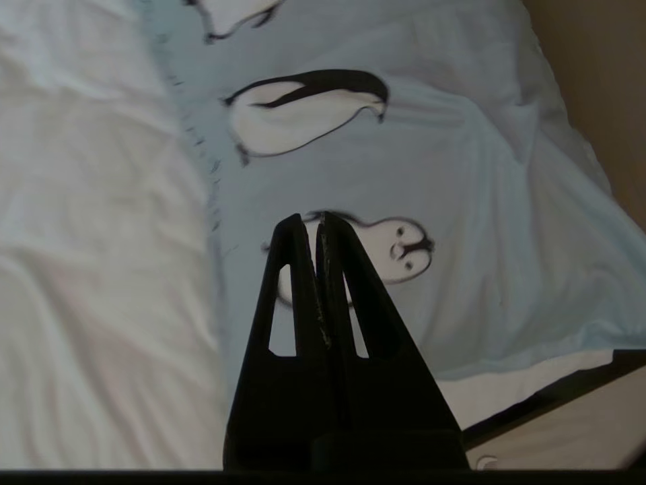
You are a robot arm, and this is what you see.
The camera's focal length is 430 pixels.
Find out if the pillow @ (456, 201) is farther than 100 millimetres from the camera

Yes

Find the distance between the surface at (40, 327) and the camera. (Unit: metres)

0.376

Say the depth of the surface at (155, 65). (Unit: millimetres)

453

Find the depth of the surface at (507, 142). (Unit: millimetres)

303

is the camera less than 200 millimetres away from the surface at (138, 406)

No

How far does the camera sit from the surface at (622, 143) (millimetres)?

491

